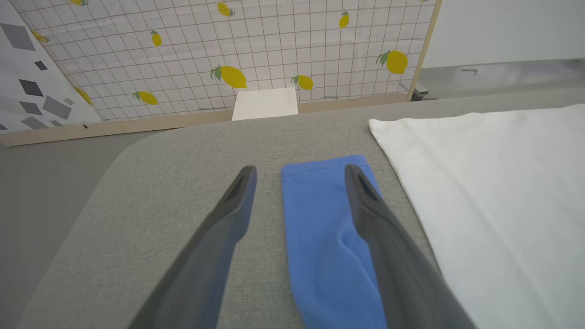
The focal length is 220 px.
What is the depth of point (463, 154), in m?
0.266
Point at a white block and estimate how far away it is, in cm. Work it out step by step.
Pixel: (265, 103)
Endpoints: (234, 106), (296, 100)
Apparent size = sqrt((296 - 234)^2 + (106 - 100)^2) = 62 px
Real size: about 21.5 cm
Depth = focal length * real size / apparent size = 220 * 21.5 / 62 = 76.3 cm
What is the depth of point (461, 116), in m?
0.318
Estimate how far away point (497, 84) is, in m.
1.074
